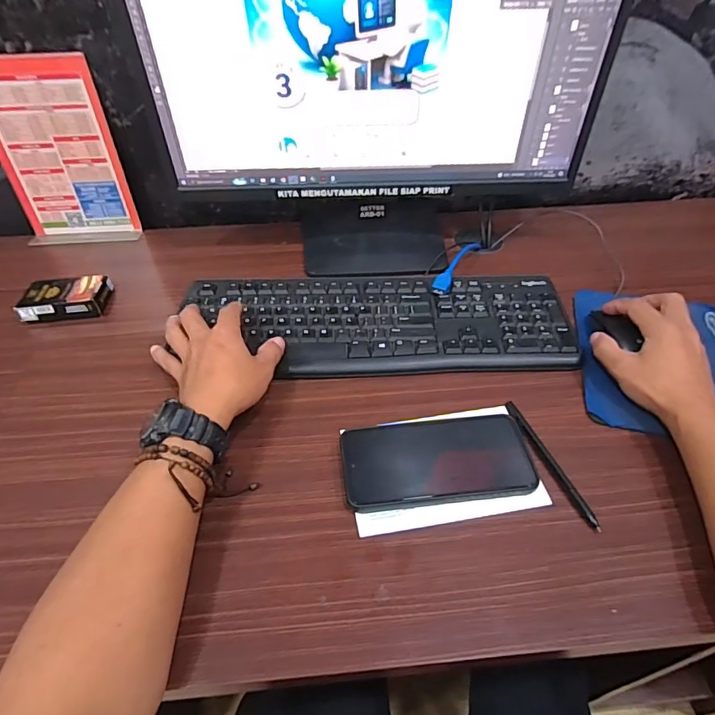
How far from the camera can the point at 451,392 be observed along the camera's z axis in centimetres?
46.0

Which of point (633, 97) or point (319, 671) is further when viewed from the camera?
point (633, 97)

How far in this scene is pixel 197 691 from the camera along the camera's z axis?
28.9 centimetres

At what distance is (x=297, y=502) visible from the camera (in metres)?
0.384

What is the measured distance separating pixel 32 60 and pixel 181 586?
0.640 metres

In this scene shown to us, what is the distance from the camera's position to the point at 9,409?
1.502 feet

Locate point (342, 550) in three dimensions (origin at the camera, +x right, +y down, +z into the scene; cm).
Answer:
(-1.1, 15.4, 35.3)

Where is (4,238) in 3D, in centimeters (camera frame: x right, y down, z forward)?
(-53.3, -17.5, 72.7)

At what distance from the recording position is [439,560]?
1.130 feet

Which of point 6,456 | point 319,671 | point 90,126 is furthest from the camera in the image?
point 90,126

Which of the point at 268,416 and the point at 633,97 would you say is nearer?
the point at 268,416

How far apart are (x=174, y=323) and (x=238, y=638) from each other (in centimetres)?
30.1

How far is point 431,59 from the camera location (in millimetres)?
517

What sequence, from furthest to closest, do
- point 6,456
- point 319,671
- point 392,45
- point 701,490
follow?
point 392,45
point 6,456
point 701,490
point 319,671

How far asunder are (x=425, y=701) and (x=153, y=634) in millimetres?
809

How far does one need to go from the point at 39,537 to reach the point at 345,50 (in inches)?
21.35

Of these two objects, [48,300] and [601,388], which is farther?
[48,300]

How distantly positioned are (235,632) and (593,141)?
30.73 inches

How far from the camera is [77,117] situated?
0.626 metres

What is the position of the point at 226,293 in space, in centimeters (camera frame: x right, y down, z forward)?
(-15.6, -7.2, 56.3)

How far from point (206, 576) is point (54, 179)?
60.1 cm

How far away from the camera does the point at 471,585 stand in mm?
330

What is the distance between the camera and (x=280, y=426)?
0.445 meters
